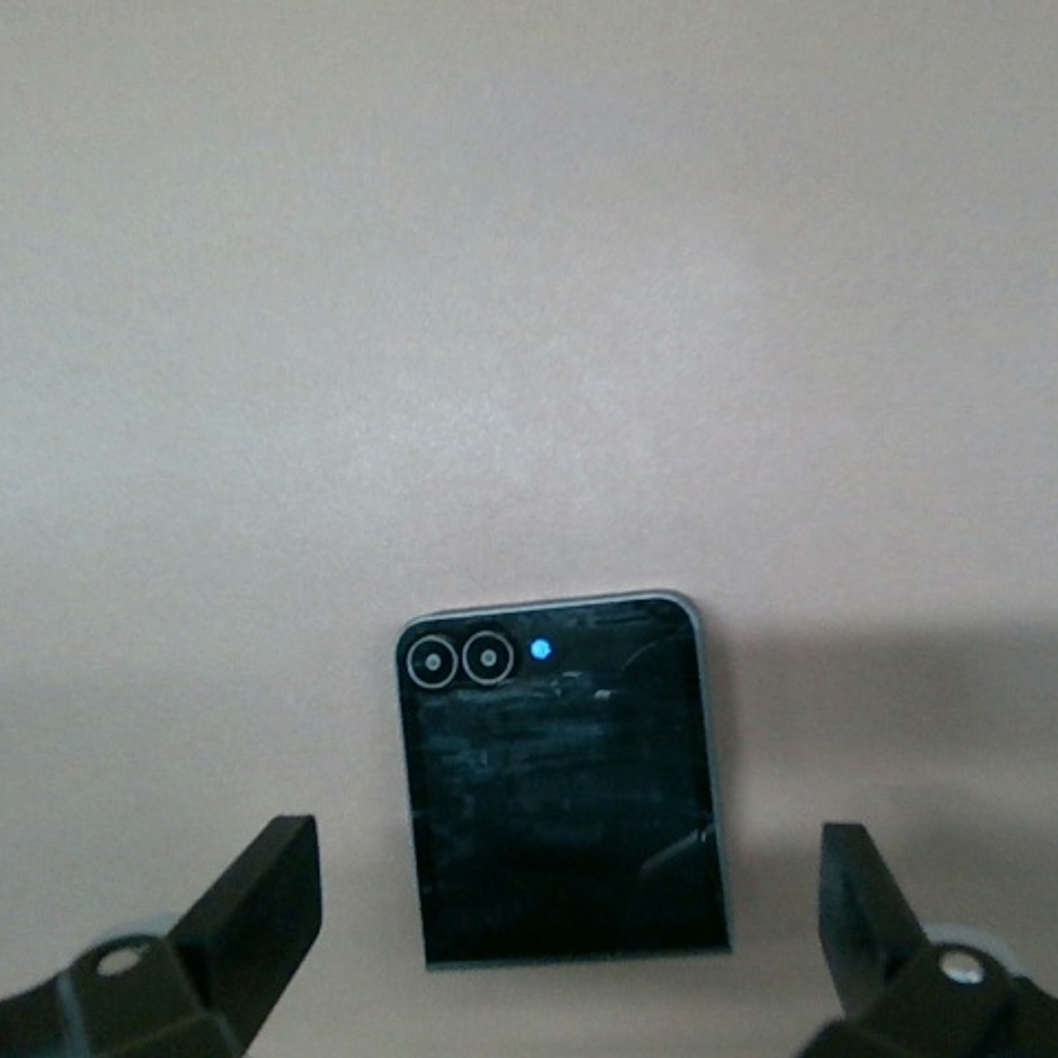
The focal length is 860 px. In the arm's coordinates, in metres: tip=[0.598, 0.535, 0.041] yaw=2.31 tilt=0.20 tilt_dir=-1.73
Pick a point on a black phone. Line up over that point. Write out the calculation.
Black phone: at (560, 781)
Going straight down, the gripper lands at: (603, 796)
Gap right in the image ≈ -0.010 m
Gap up in the image ≈ 0.004 m
Image right, in the arm's axes = (cos(yaw), sin(yaw)) = (cos(2.31), sin(2.31)) = (-0.674, 0.739)
Image up, in the arm's axes = (-sin(yaw), cos(yaw)) = (-0.739, -0.674)
Move = gap right · image right + gap up · image up = -0.010 · (-0.674, 0.739) + 0.004 · (-0.739, -0.674) = (0.004, -0.010) m
New position = tip + move = (0.598, 0.535) + (0.004, -0.010) = (0.602, 0.525) m
Length of the move = √(0.004² + (-0.010)²) = 0.011 m
Already lined up (within 0.02 m)? 0.011 < 0.02, so yes
